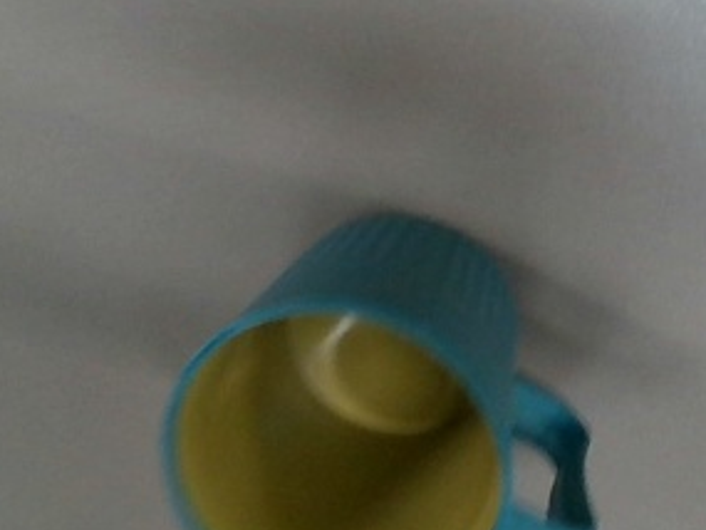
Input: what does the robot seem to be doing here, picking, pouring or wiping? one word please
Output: picking
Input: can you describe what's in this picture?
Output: a blue mug with a yellow inside sits against a plain grey surface, with its open end facing the camera. its handle is on the right and the bottom of the mug is cut off by the edge of the photo. the picture is a bit blurry and there are soft shadows on the surface.
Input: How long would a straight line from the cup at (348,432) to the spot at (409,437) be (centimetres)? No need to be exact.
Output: 2
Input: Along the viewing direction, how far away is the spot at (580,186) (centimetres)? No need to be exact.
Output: 28
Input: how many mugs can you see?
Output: just one
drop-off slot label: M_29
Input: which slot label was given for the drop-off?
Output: M_29
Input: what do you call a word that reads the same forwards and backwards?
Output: a palindrome
